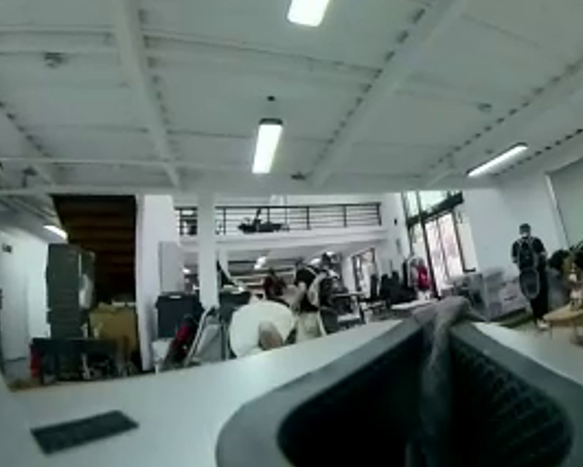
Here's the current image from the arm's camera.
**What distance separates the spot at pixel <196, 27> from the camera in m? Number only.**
2.13

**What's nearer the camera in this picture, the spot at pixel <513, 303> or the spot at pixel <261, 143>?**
spot at pixel <261, 143>

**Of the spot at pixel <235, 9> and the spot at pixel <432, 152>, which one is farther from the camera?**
spot at pixel <432, 152>

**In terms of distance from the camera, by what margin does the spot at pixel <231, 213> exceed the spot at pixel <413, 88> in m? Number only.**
2.95

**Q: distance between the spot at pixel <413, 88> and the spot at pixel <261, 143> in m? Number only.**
1.53

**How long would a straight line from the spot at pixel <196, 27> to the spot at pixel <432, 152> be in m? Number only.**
3.54

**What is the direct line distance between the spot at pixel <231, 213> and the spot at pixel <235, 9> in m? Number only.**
3.92

